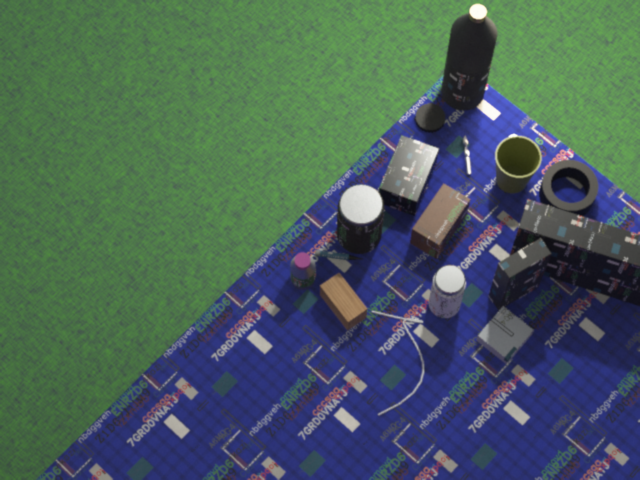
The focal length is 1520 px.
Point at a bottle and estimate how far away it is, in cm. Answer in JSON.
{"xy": [468, 59], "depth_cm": 285.7}
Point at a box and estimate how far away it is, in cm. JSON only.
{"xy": [439, 221], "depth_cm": 287.9}
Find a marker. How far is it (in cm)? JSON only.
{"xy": [336, 255], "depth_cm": 291.8}
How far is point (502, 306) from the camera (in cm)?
287.8
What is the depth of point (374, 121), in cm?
381.5
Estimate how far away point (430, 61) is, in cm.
388.0
